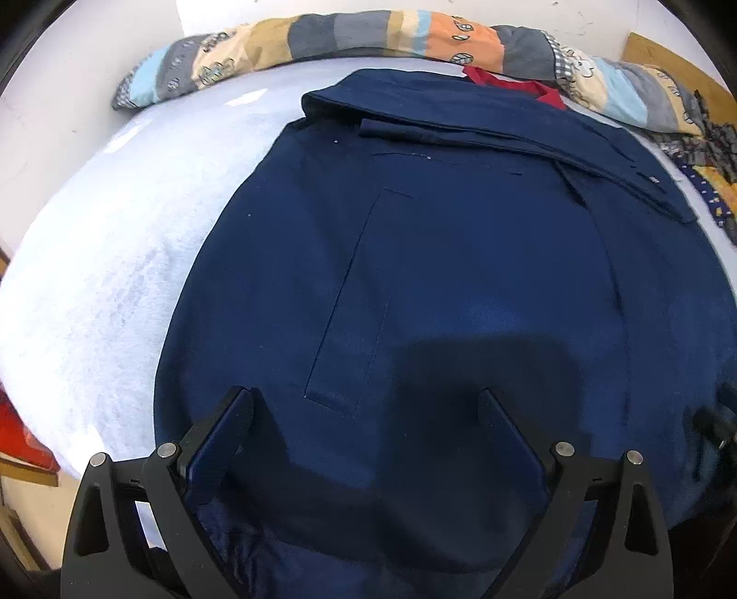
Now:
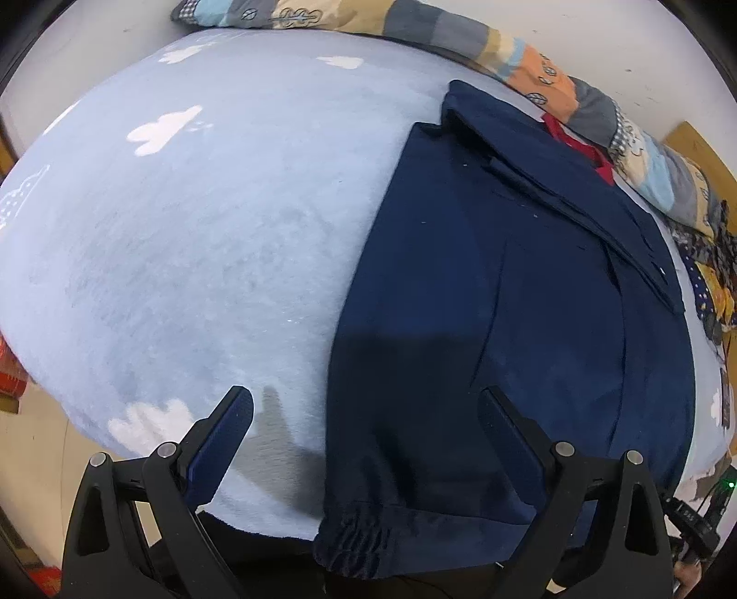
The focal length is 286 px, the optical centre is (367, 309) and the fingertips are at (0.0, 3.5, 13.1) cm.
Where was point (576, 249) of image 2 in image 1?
[505, 176]
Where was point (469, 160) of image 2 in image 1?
[344, 135]
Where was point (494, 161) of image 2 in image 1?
[366, 123]
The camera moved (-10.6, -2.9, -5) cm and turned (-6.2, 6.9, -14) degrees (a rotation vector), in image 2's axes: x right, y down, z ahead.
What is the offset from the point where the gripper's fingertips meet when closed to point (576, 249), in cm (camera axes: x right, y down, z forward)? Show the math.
Same point in image 1: (505, 176)
Lens distortion: too large to triangulate
Depth by eye ≈ 21.8 cm
Right of the camera ≈ 20.2 cm
Down from the camera ≈ -5.8 cm
Offset = (right, down, depth) - fingertips = (20.2, -5.8, 21.8) - (0.0, 3.5, 13.1) = (20.2, -9.3, 8.7) cm
Is that point where the fingertips would close? no
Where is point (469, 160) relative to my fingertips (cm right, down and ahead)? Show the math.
Same point in image 1: (344, 135)
Lens distortion: too large to triangulate
Depth by eye ≈ 22.9 cm
Right of the camera ≈ 9.6 cm
Down from the camera ≈ -13.9 cm
Offset = (right, down, depth) - fingertips = (9.6, -13.9, 22.9) - (0.0, 3.5, 13.1) = (9.6, -17.4, 9.8) cm
Is that point where the fingertips would close? no
